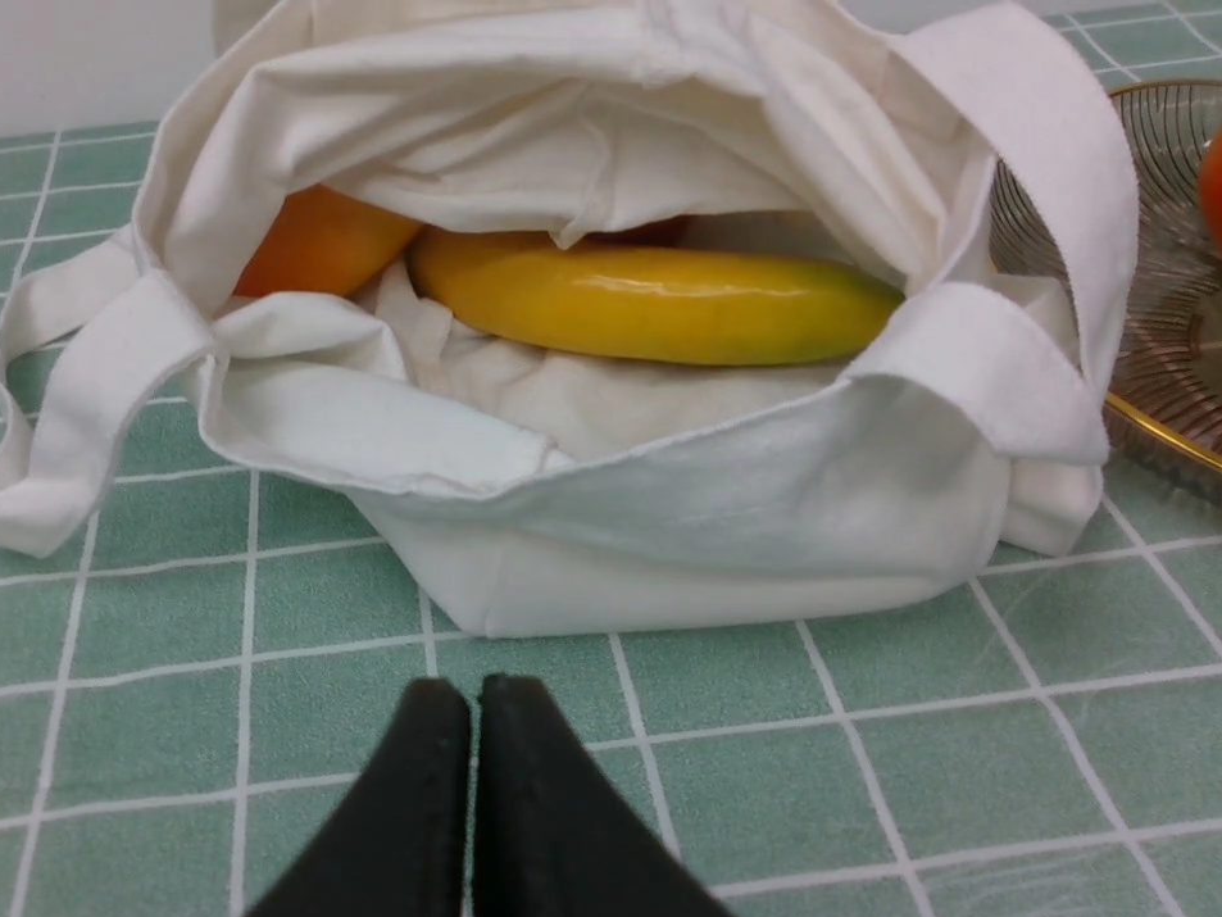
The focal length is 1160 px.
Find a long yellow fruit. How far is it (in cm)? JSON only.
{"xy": [594, 299], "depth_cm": 35.1}
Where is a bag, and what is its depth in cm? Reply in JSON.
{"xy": [600, 495], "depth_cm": 24.1}
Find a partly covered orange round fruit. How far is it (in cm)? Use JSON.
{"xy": [337, 239], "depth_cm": 35.7}
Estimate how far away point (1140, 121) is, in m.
0.405
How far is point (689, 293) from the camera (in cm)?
34.0
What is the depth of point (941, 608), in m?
0.304
